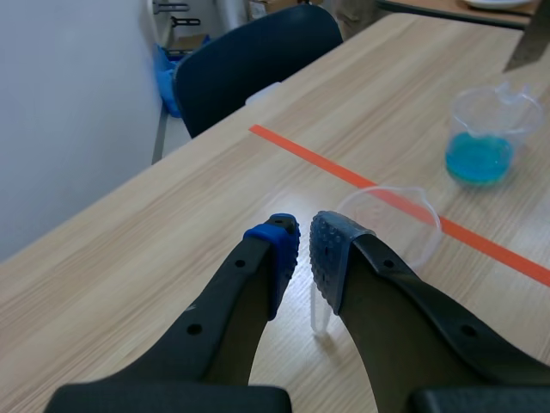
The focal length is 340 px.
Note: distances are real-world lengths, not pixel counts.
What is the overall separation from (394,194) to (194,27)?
8.237ft

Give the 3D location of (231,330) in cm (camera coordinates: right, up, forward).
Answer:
(-1.0, -2.5, 7.2)

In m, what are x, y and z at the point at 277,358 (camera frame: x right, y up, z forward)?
(-0.001, -0.140, 0.324)

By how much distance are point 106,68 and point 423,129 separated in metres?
1.270

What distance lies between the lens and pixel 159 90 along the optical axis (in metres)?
2.041

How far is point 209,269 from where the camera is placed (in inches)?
15.88

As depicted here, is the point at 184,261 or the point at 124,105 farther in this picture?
the point at 124,105

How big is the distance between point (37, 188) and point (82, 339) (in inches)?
23.64

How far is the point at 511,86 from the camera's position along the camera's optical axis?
551 mm

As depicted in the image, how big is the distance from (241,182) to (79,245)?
238mm

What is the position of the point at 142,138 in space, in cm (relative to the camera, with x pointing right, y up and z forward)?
(-64.4, 35.5, 159.7)

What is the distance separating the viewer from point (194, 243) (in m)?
0.432

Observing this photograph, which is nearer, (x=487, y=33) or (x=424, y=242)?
(x=424, y=242)

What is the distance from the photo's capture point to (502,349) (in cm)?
6.1

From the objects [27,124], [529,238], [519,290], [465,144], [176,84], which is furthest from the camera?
[27,124]

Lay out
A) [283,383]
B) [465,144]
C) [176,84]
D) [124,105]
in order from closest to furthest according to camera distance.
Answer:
1. [283,383]
2. [465,144]
3. [176,84]
4. [124,105]

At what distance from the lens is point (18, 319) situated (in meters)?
0.395

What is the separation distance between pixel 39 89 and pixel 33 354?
0.786 m

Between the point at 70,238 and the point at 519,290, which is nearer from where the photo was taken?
the point at 519,290

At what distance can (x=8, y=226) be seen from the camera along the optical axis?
0.698 metres

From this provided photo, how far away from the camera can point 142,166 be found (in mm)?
1540

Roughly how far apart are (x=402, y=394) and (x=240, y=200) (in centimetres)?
40.7

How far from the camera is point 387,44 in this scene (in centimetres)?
71.3
